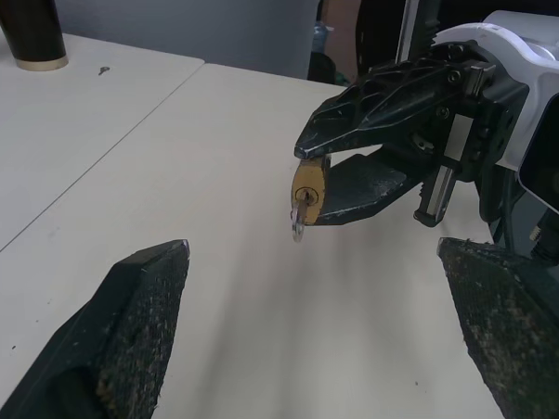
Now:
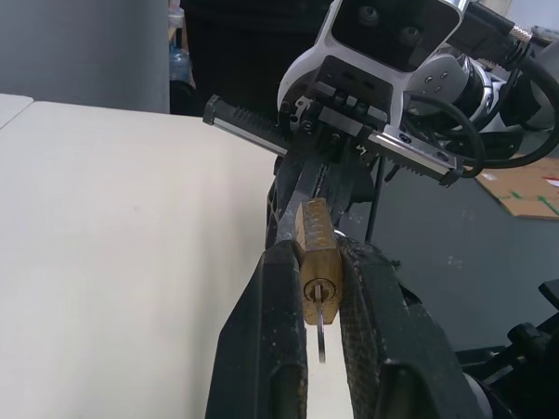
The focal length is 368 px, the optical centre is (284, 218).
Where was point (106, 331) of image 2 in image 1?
[259, 265]
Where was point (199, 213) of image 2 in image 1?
hidden
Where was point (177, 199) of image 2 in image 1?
hidden
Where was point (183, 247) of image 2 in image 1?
hidden
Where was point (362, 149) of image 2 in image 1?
moved
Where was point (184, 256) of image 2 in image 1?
hidden
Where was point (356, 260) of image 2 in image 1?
on the gripper
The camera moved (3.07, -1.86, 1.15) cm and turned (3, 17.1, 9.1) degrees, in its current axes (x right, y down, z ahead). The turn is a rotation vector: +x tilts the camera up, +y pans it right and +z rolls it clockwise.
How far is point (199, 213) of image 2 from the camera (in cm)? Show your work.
Same point in image 1: hidden, so can't triangulate
Depth by eye ≈ 38.2 cm
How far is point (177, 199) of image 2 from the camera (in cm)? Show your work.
Same point in image 1: hidden, so can't triangulate
Depth by eye ≈ 39.7 cm
